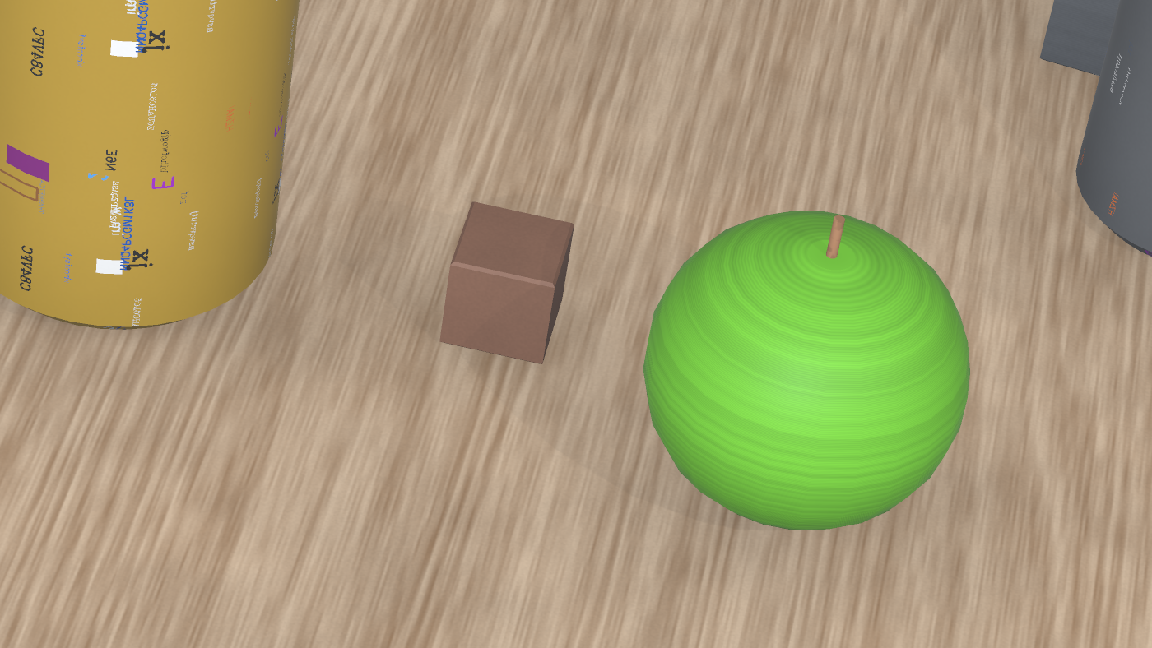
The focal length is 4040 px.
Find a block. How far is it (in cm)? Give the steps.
Position in the image: (506, 282)
Edge pixels: (490, 352), (521, 212)
Apparent size = √((521 - 490)² + (352 - 212)²) = 143 px
Real size ≈ 3.4 cm
Depth = focal length × real size / apparent size = 4040 × 3.4 / 143 = 96.1 cm
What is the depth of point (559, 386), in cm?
94.5
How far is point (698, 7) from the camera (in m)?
1.069
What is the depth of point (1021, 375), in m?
0.969
